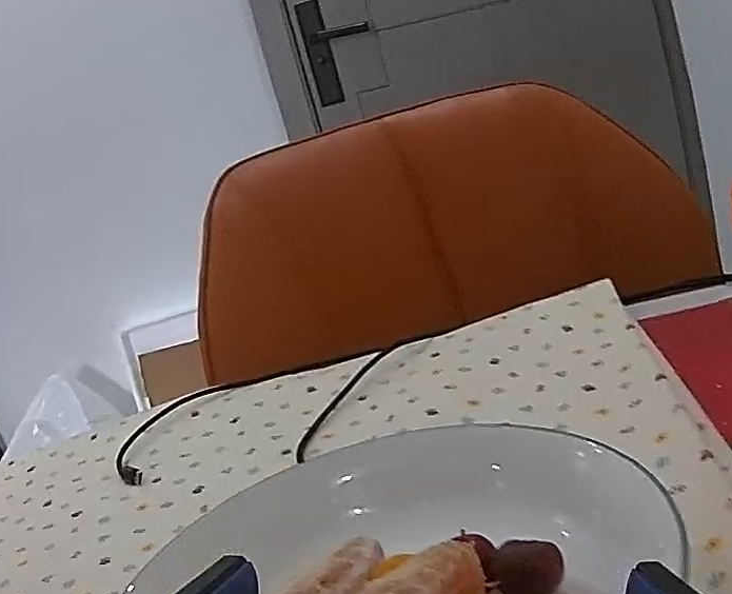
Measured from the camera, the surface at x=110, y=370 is 75.3 inches away.
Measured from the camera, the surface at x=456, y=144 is 29.7 inches away.
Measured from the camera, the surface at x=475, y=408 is 17.5 inches away.
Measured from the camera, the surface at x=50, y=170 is 70.6 inches away.
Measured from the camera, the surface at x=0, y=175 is 70.8 inches away.
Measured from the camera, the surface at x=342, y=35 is 66.0 inches away.
